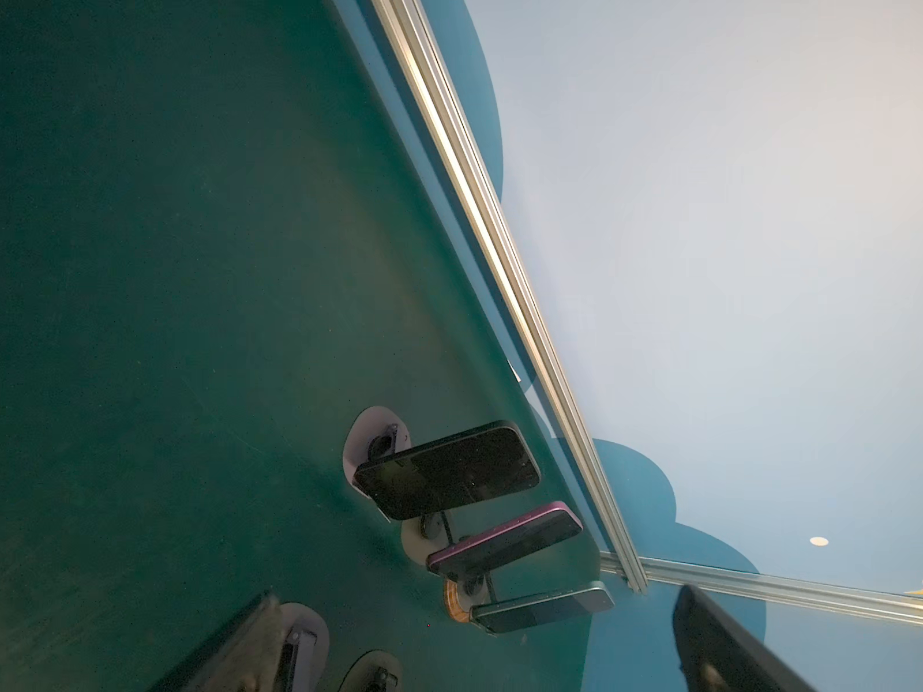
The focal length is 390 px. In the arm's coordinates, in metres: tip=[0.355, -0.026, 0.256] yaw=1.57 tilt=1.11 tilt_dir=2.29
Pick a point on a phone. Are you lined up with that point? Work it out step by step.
Phone: pixel (472, 467)
Spot straight below the gripper: (123, 521)
Gap right in the image ≈ 0.173 m
Gap up in the image ≈ 0.024 m
Image right, in the arm's axes = (cos(yaw), sin(yaw)) = (cos(1.57), sin(1.57)) = (0.001, 1.000)
Image up, in the arm's axes = (-sin(yaw), cos(yaw)) = (-1.000, 0.001)
Move = gap right × image right + gap up × image up = 0.173 × (0.001, 1.000) + 0.024 × (-1.000, 0.001) = (-0.024, 0.173) m
Target = tip + move = (0.355, -0.026) + (-0.024, 0.173) = (0.331, 0.147) m
Length of the move = √((-0.024)² + 0.173²) = 0.175 m
Lined up (within 0.02 m)? 0.175 ≥ 0.02, so no
